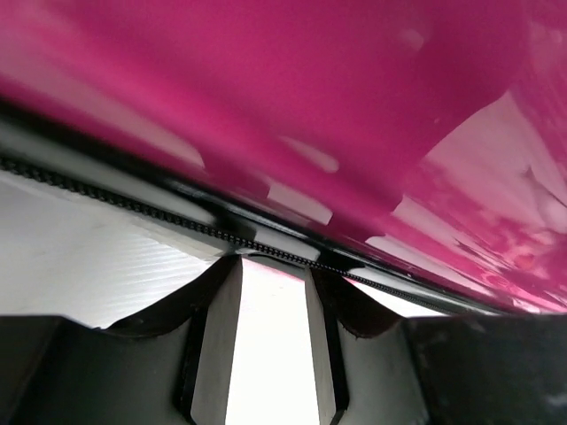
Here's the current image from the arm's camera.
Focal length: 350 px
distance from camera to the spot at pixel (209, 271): 11.3 cm
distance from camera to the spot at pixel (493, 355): 3.1 cm
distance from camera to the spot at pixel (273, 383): 22.3 cm
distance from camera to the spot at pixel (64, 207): 15.6 cm
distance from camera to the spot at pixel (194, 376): 7.4 cm
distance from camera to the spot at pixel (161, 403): 6.2 cm
